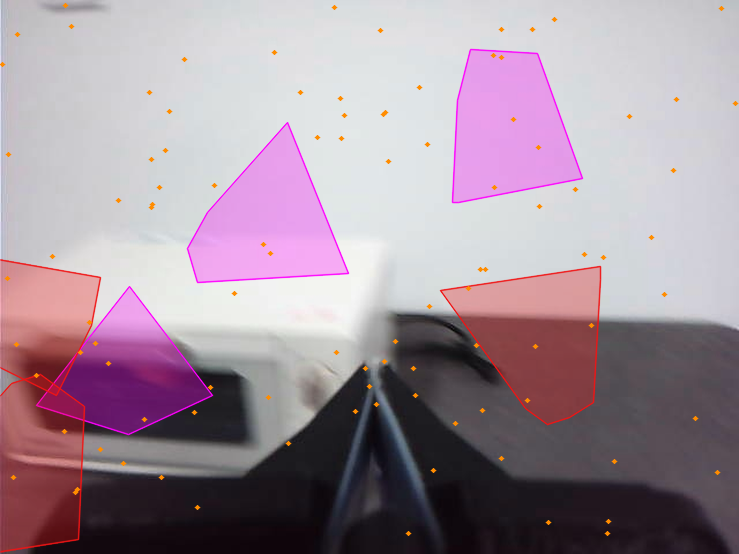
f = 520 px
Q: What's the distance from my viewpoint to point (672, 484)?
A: 53.5 cm
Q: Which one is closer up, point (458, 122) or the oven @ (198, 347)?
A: The oven @ (198, 347)
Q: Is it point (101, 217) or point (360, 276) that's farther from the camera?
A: Point (101, 217)
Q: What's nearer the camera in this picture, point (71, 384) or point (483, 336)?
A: Point (71, 384)
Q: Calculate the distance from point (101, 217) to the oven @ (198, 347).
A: 52.3 cm
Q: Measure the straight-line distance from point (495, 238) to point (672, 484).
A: 40.6 cm
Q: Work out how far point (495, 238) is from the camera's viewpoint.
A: 81.3 cm
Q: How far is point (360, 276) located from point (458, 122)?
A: 34.7 cm
